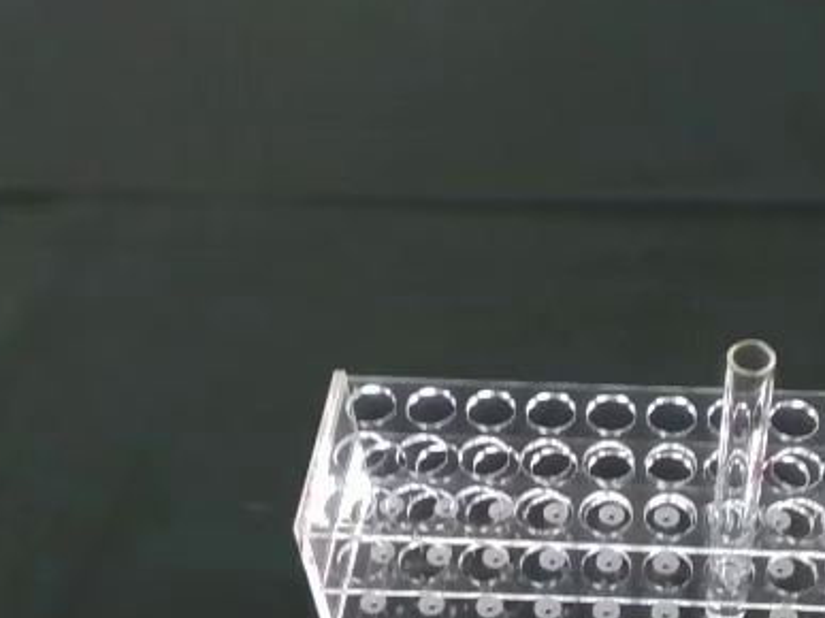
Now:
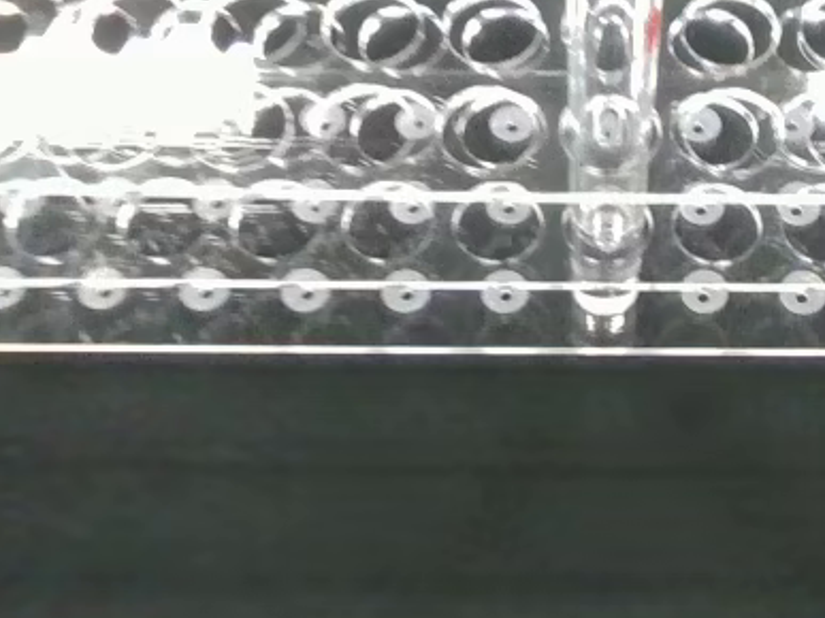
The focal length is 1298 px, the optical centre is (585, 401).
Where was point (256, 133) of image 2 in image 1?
[540, 515]
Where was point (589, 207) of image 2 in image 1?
[720, 560]
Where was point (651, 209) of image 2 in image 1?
[754, 562]
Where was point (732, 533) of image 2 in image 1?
out of view
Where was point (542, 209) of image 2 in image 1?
[692, 559]
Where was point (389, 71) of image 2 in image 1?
[614, 484]
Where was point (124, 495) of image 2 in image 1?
out of view
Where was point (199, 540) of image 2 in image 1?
out of view
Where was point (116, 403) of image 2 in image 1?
out of view
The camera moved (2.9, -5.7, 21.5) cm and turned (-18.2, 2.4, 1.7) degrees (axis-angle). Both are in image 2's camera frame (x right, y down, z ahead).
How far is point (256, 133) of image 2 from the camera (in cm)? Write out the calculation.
Same point in image 1: (540, 515)
Lens distortion: small
Without the rotation = (540, 515) rotated by (18.2, -2.4, -1.7) degrees = (481, 99)
Shift in x = 481 − 256 = 225 px
Pixels from centre = 481 − 585 = -104 px
Depth = (focal length × move right − pixels from centre × move ahead) ÷ shift = (1298 × 2.9 − (-104) × 21.5) ÷ 225 = (3764.2 − (-2236)) ÷ 225 = 6000.2 ÷ 225 = 26.7 cm
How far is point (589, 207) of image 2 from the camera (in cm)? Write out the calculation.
Same point in image 1: (720, 560)
Lens distortion: small
Without the rotation = (720, 560) rotated by (18.2, -2.4, -1.7) degrees = (665, 140)
Shift in x = 665 − 589 = 76 px
Pixels from centre = 665 − 585 = 80 px
Depth = (focal length × move right − pixels from centre × move ahead) ÷ shift = (1298 × 2.9 − 80 × 21.5) ÷ 76 = (3764.2 − 1720) ÷ 76 = 2044.2 ÷ 76 = 26.9 cm
